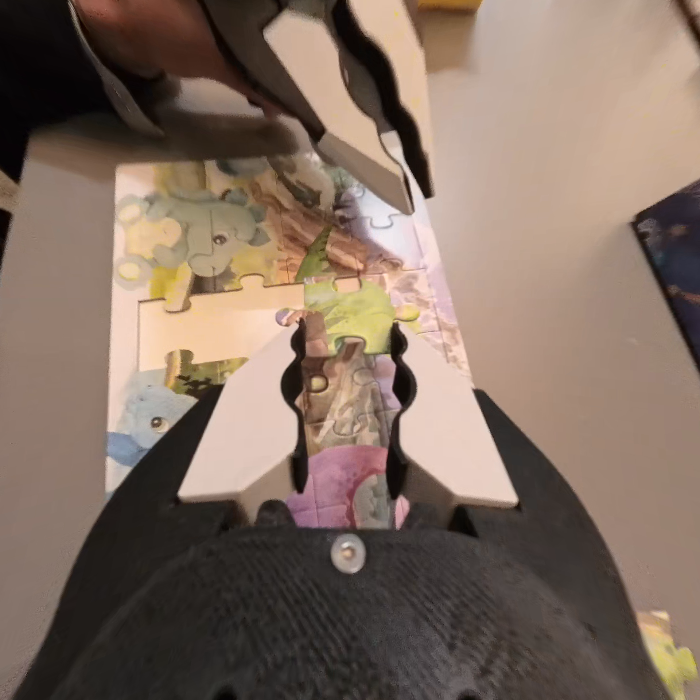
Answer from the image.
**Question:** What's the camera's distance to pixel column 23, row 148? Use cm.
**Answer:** 21.7 centimetres

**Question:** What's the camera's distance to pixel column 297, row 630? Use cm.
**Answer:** 4.2 centimetres

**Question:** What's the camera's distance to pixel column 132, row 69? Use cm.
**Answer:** 18.7 centimetres

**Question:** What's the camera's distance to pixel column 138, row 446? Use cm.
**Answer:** 16.4 centimetres

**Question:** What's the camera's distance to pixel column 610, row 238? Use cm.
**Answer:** 22.4 centimetres

